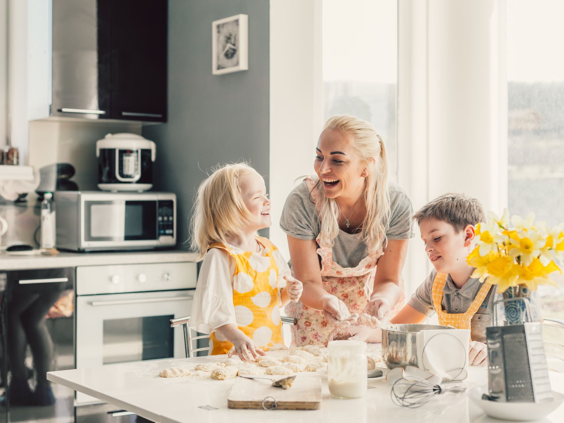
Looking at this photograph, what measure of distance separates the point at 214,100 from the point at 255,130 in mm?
369

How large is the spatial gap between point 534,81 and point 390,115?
0.61 meters

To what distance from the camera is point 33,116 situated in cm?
338

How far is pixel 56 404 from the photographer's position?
9.58ft

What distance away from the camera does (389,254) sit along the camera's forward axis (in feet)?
6.91

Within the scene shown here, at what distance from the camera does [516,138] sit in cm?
258

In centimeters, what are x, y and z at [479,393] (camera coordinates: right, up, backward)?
(35, -32, -119)

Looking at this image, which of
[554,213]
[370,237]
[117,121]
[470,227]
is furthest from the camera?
[117,121]

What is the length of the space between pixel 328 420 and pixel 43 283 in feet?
6.87

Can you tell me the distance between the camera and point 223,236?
6.51 feet

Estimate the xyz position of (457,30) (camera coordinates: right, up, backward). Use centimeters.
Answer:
(68, 70, -263)

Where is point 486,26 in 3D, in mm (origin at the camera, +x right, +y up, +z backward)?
(774, 700, -2567)

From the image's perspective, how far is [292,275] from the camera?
2.16 m

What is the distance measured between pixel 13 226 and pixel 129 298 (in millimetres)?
827

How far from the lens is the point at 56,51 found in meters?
3.21

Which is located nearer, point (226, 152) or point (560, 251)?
point (560, 251)

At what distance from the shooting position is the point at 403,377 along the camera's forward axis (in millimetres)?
1283

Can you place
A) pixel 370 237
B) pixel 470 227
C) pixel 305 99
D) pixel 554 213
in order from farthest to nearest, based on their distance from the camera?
1. pixel 305 99
2. pixel 554 213
3. pixel 370 237
4. pixel 470 227

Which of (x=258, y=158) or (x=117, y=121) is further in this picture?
(x=117, y=121)

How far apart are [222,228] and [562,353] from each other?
1373 mm

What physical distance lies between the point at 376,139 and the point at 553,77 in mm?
856

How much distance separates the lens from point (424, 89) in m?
2.77
